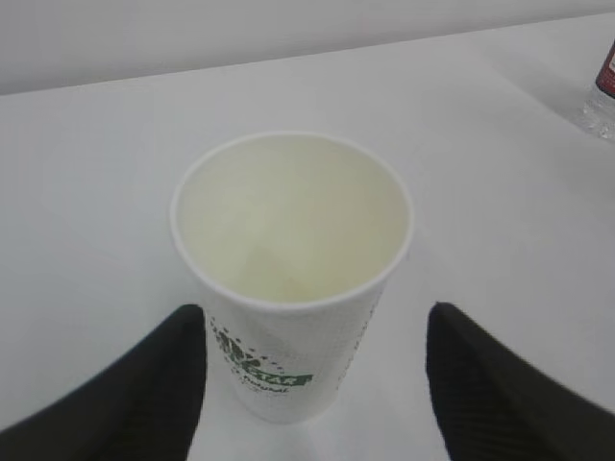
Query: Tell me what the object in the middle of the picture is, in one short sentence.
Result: It is a white paper cup.
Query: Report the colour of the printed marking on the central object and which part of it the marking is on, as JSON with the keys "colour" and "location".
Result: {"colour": "green", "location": "outer side"}
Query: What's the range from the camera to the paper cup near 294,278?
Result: Looks like 25.7 centimetres.
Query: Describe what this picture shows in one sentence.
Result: A white cup with green printing stands on a white surface between two dark, blurry gripper fingers, with part of a clear and dark red object at the right edge.
